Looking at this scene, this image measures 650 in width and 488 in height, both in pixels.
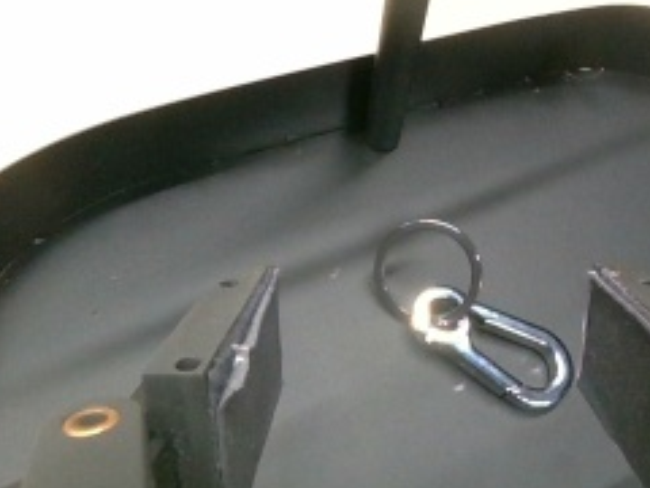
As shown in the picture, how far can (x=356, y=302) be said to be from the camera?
170mm

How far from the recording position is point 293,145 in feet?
0.641

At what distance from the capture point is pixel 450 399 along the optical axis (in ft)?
0.516

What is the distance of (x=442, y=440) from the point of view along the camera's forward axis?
0.499 feet

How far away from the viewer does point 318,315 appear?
16.7 cm

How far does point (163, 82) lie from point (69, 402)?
11.2 centimetres

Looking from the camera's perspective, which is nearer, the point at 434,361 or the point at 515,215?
the point at 434,361

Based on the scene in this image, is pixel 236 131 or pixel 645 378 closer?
pixel 645 378

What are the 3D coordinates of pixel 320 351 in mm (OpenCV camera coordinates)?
(-1, 30, 162)

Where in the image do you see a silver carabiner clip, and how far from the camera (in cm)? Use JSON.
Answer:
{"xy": [507, 353], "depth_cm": 16.4}

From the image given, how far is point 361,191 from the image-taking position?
18.8 centimetres

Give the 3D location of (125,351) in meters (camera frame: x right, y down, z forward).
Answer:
(-0.052, 0.029, 0.160)

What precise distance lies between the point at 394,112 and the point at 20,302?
118 mm

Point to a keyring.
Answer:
(423, 264)

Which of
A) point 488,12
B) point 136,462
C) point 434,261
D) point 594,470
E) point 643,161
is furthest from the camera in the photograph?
point 488,12

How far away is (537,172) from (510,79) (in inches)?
1.53

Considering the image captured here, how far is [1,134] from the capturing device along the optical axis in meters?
0.197

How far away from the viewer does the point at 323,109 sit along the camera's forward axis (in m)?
0.189

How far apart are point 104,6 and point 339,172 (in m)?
0.113
